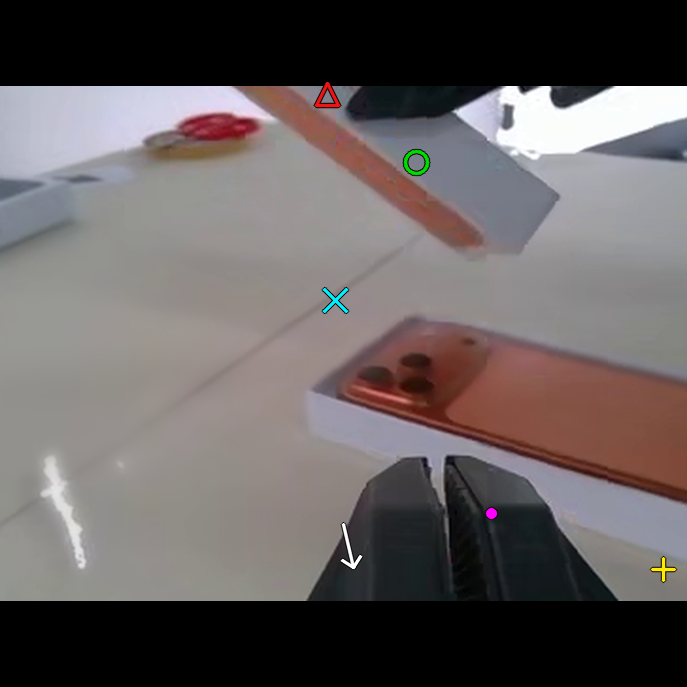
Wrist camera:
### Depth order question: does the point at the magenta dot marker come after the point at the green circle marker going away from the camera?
Nope

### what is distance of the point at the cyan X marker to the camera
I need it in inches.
17.2

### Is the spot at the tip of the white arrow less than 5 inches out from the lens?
Yep

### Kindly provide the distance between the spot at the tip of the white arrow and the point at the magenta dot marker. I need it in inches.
0.6

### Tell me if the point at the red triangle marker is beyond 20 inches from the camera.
Nope

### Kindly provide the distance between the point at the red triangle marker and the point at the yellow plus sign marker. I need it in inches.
7.6

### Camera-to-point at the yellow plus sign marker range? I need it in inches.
8.9

